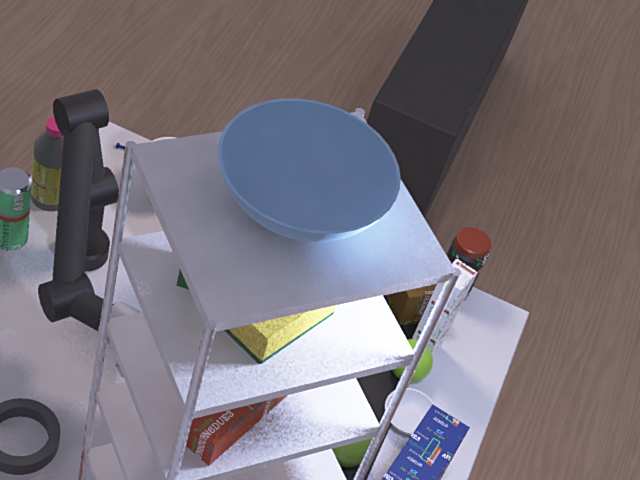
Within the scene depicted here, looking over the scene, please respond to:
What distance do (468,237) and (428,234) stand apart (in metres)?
0.79

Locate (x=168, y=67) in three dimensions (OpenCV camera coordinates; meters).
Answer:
(-0.381, -0.434, 3.102)

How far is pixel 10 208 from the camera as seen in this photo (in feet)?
5.84

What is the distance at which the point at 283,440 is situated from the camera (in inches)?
49.54

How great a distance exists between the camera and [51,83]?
2.97 metres

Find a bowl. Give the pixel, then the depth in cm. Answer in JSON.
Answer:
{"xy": [308, 169], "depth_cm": 113.8}

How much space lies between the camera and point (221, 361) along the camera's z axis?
1.14 metres

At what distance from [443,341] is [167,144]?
2.887 ft

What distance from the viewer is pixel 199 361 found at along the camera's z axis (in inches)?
40.69

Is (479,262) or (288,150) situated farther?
(479,262)

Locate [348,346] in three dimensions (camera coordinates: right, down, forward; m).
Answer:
(0.027, 0.103, 1.188)

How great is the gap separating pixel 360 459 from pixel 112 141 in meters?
0.71

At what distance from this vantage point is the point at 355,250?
1.09 metres

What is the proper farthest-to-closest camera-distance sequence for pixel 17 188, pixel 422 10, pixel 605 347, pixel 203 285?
pixel 422 10
pixel 605 347
pixel 17 188
pixel 203 285

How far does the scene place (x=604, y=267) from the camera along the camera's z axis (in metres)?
2.97

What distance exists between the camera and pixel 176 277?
119.7 centimetres

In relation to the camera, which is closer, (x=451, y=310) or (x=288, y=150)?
(x=288, y=150)
